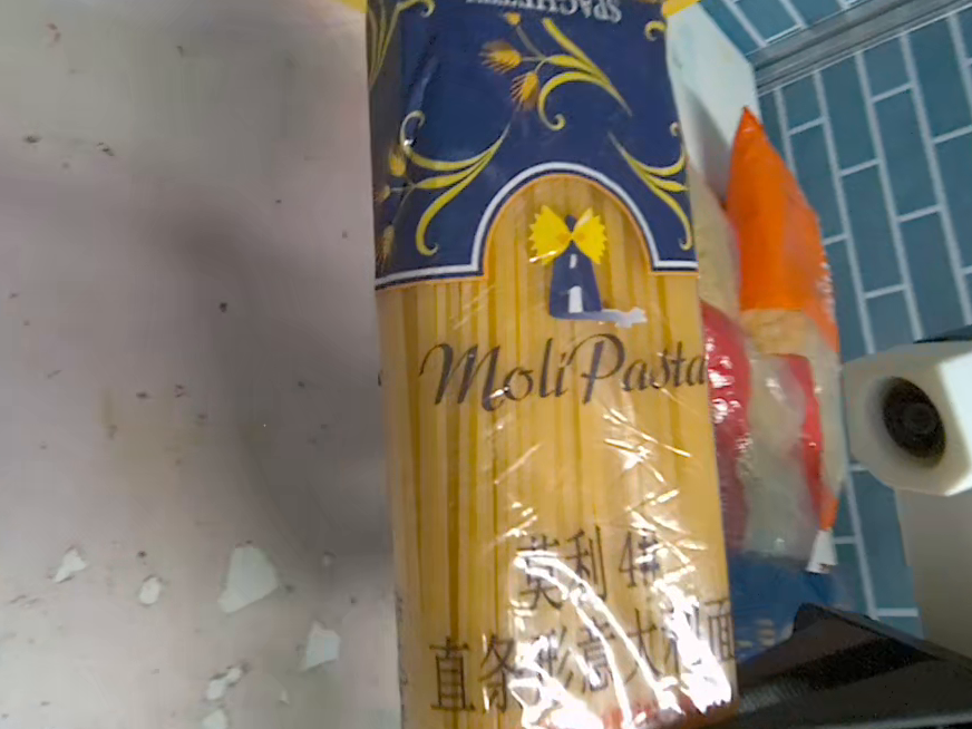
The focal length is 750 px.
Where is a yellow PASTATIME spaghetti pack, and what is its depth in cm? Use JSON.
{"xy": [564, 609], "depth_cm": 15.0}
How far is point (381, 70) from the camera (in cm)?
16.5
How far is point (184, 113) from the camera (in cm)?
24.8
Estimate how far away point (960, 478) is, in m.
0.162
